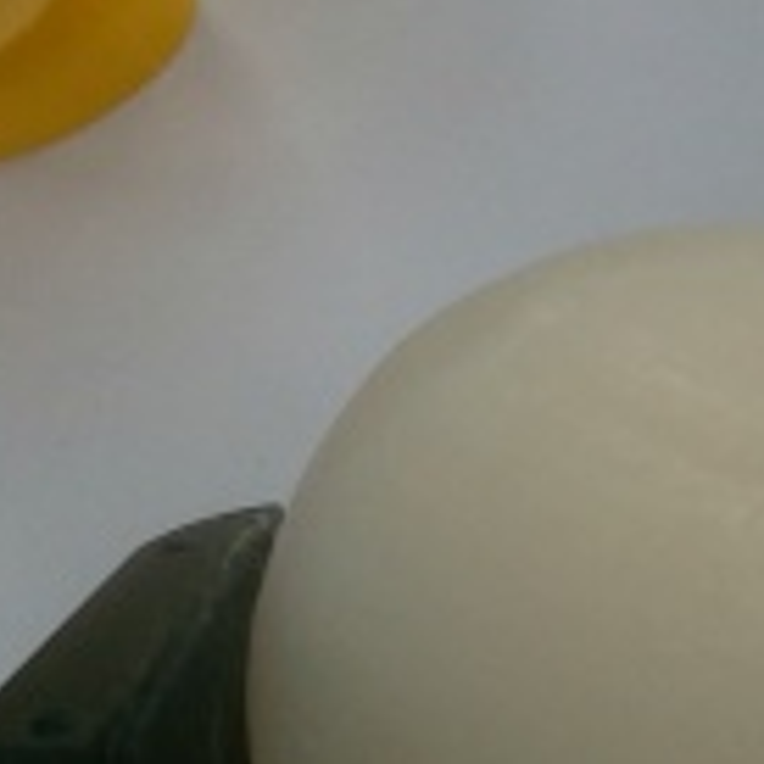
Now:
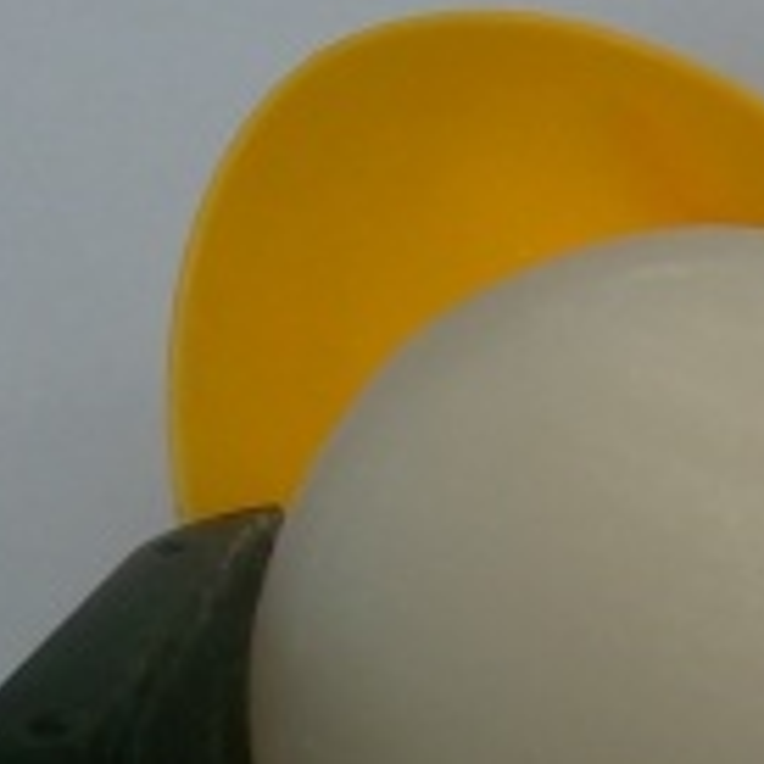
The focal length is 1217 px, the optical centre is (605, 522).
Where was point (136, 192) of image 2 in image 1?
out of view
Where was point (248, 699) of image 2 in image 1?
on the gripper
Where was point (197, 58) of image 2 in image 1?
out of view
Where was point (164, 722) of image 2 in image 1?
on the gripper
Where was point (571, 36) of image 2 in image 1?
out of view
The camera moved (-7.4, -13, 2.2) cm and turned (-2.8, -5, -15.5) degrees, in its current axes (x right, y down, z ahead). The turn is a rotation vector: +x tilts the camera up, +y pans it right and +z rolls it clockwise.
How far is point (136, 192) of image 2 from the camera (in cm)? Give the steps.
In image 1: out of view, so can't triangulate
Depth by eye ≈ 18.6 cm
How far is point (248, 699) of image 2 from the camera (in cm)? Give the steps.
In image 1: it moves with the camera, so can't triangulate
Depth by eye ≈ 8.7 cm
